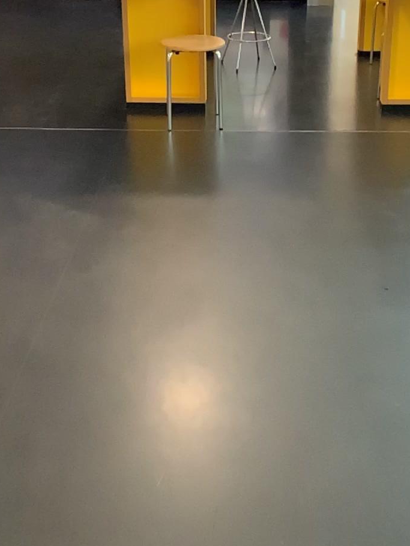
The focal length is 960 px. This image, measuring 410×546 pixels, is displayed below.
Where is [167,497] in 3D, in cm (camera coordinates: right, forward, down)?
(-9, 243, 55)

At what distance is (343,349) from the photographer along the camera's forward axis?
3.05m

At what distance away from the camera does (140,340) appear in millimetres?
3132

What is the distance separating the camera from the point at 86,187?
4.34 meters

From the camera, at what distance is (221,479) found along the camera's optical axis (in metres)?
2.49

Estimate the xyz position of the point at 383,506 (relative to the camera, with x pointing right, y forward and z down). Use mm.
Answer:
(437, 2366, 570)

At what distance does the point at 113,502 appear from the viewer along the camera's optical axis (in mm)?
2420

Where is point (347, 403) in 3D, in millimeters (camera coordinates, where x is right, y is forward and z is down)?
(412, 2779, 376)

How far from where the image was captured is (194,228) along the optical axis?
3935mm

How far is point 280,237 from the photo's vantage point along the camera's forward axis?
3.84 metres

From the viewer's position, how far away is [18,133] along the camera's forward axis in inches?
197

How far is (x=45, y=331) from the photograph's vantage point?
10.4 feet
